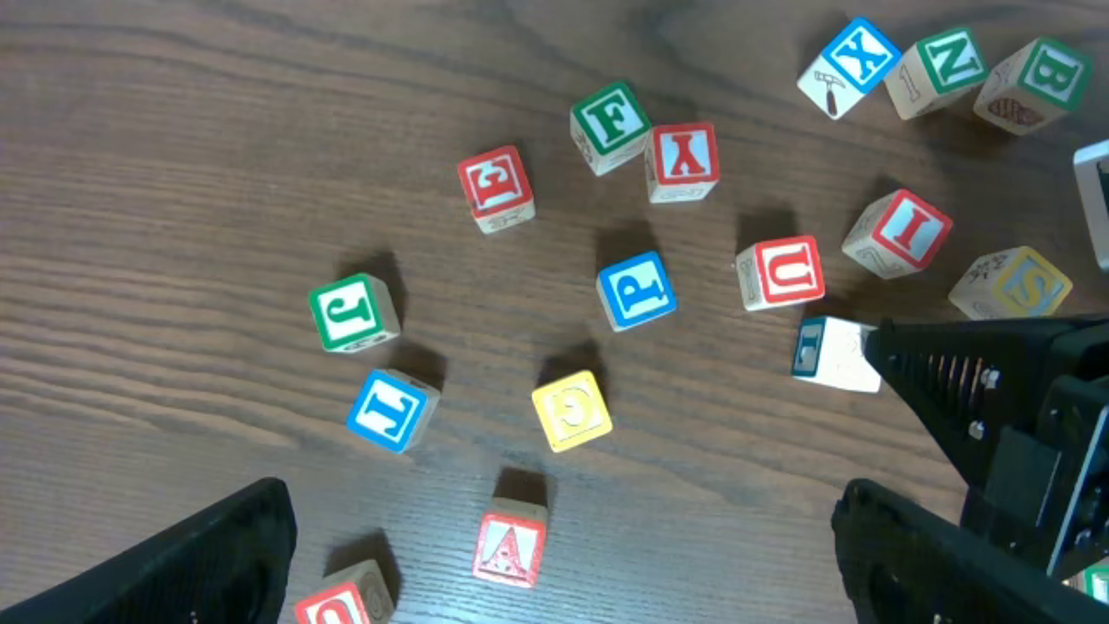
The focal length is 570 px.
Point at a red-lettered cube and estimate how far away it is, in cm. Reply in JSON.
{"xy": [491, 172], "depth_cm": 27.2}
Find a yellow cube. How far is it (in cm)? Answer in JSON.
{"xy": [567, 399], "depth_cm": 26.2}
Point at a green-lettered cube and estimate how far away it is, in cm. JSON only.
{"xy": [352, 302], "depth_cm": 26.6}
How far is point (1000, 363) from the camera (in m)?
0.19
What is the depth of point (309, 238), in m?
0.30
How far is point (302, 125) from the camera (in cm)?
30.6
